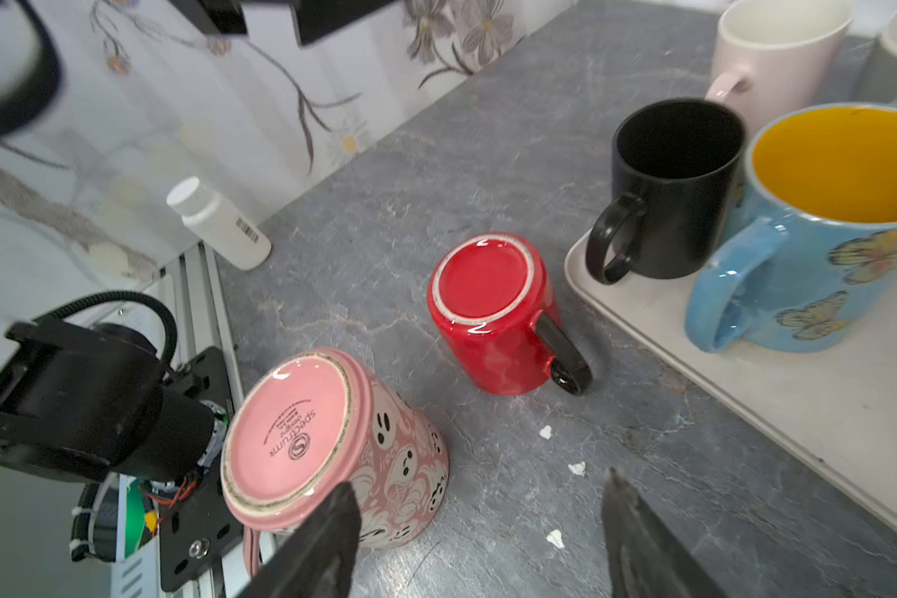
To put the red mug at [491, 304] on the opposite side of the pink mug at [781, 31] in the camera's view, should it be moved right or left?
right

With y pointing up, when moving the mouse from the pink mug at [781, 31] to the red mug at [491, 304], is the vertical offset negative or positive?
negative

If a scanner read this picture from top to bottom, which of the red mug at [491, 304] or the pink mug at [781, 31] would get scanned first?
the pink mug

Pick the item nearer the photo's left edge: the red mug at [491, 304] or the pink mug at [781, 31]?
the red mug

